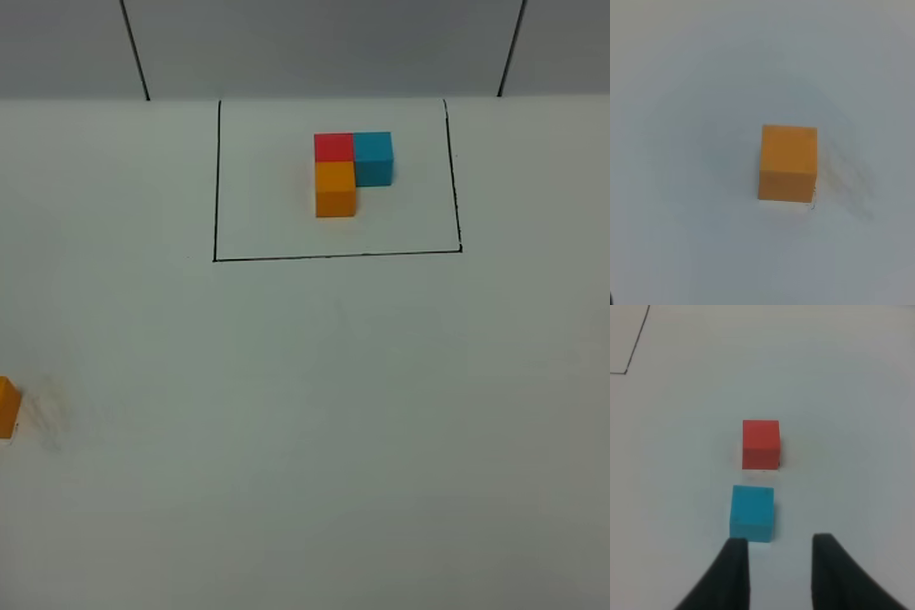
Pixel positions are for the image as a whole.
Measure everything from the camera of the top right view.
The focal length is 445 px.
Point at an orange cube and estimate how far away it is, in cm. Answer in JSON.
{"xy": [787, 164], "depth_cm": 32.5}
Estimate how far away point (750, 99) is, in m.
0.414
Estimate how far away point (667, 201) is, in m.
0.368
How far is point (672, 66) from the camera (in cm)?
43.1
